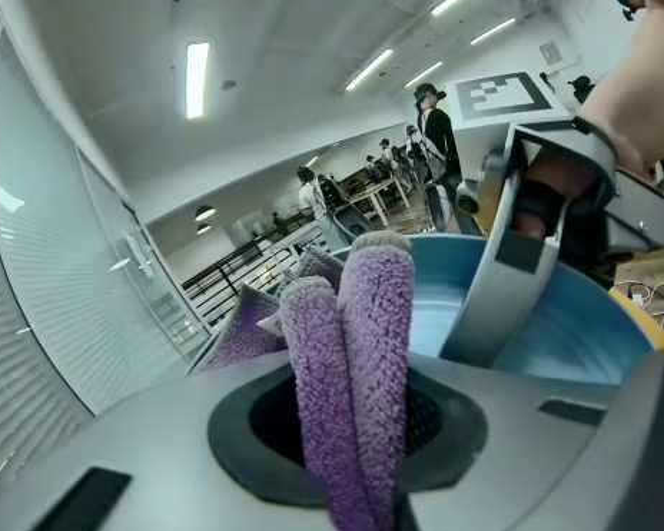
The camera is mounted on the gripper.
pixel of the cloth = [355, 375]
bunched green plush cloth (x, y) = No bunched green plush cloth in this image.
